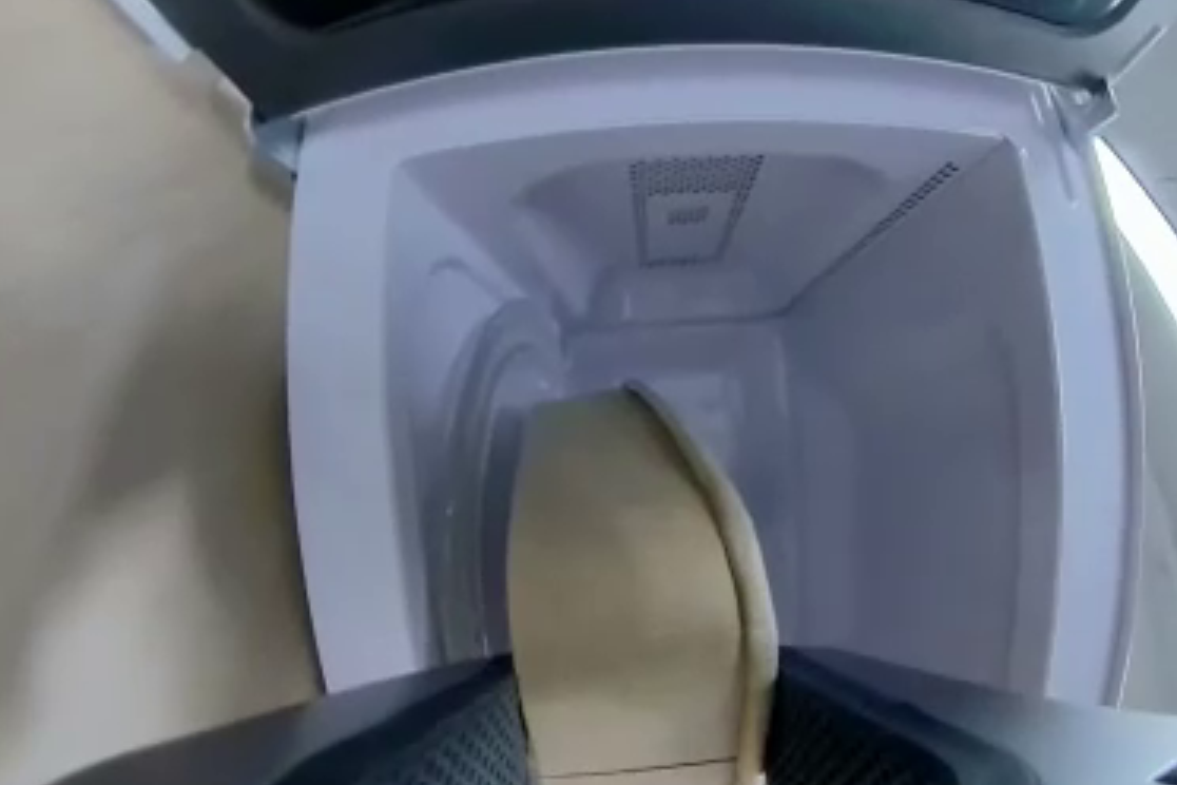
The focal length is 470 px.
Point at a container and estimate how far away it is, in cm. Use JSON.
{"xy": [634, 568], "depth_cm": 8.7}
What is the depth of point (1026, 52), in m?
0.08
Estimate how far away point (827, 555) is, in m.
0.32
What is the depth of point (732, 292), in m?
0.33
